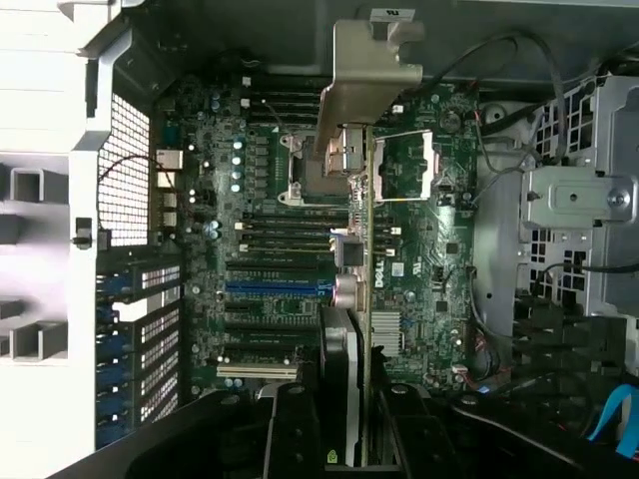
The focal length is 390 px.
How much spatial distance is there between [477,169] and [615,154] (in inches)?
4.38

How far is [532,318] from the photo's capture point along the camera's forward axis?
1.052 feet

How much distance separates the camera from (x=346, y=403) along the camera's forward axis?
12.4 cm

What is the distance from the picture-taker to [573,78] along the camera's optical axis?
0.37 m

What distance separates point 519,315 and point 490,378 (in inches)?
3.57

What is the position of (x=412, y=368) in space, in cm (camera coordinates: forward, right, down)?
(39.0, 9.4, 12.4)

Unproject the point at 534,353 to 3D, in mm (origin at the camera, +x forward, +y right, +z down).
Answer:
(323, 179, 91)

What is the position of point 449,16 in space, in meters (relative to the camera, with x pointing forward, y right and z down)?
(0.272, 0.092, -0.160)

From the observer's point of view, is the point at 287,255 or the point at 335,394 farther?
the point at 287,255

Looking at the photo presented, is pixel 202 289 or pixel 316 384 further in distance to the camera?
pixel 202 289

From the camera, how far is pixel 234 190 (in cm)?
37.6

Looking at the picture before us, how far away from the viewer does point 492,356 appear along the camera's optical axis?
39.3cm

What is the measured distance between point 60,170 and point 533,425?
0.45 meters

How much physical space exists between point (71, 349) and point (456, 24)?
33.9 cm

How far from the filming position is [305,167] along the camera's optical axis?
1.255ft

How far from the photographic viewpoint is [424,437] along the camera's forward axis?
0.08 meters

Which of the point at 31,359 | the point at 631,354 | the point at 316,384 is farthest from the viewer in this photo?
the point at 31,359

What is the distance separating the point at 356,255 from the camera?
5.64 inches

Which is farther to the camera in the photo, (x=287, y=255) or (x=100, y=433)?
(x=287, y=255)

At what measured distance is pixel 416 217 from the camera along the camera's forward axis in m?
0.39

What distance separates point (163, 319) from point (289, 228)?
14.0 cm

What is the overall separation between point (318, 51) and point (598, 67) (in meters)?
0.25

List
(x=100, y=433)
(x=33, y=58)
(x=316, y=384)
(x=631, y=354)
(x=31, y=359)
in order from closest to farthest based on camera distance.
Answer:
(x=316, y=384) < (x=100, y=433) < (x=631, y=354) < (x=31, y=359) < (x=33, y=58)
